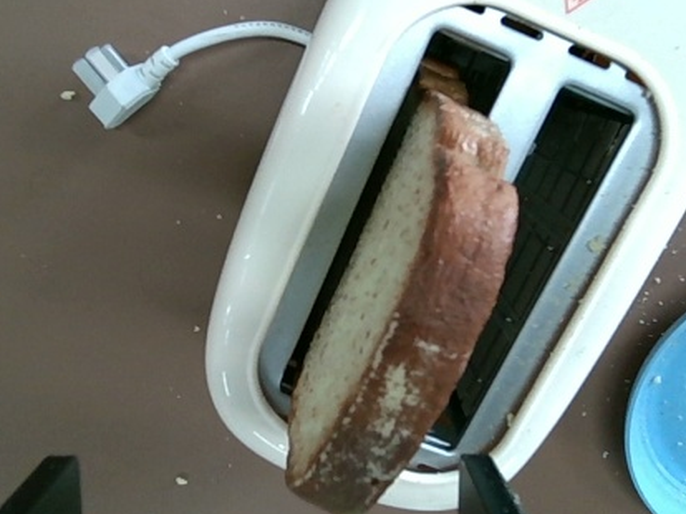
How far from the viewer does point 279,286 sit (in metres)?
0.207

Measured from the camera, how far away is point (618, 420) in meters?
0.413

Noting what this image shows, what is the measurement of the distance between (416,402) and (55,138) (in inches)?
11.37

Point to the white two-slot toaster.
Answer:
[504, 136]

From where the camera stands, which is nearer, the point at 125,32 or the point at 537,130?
the point at 537,130

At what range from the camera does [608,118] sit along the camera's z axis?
199 mm

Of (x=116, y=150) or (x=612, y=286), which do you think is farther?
(x=116, y=150)

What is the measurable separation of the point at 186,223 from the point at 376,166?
7.41 inches

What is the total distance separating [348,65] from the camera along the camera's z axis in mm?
184

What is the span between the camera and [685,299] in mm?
386

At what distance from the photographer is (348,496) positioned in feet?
0.501

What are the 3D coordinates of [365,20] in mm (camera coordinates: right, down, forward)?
(6, -67, 180)

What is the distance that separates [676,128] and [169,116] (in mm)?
248

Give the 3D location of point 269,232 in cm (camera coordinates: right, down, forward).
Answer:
(-2.3, -0.8, 20.2)

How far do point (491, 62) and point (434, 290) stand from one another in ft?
0.309

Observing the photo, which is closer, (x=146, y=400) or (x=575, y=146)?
(x=575, y=146)

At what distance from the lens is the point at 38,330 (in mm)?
384

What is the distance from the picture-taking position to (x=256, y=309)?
21.0 centimetres
